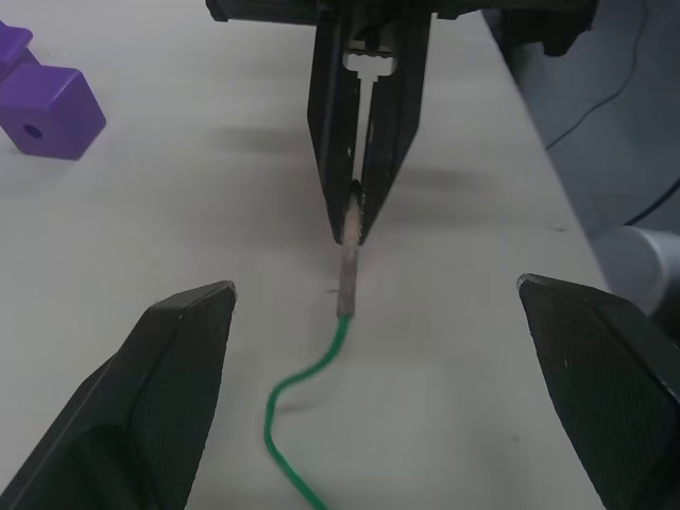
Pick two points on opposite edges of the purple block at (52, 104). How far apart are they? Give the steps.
Real span ≈ 3.9 cm
Endpoints: (47, 157), (57, 67)
Span in pixels = √((57 − 47)² + (157 − 67)²) = 91 px
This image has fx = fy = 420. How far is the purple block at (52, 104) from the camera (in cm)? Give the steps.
Depth = focal length × real span / span in pixels = 420 × 3.9 / 91 = 18.0 cm
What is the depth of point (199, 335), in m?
0.08
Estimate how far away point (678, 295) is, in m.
0.28
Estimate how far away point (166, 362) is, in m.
0.07
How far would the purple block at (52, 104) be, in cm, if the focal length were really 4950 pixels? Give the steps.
Depth = focal length × real span / span in pixels = 4950 × 3.9 / 91 = 212.1 cm
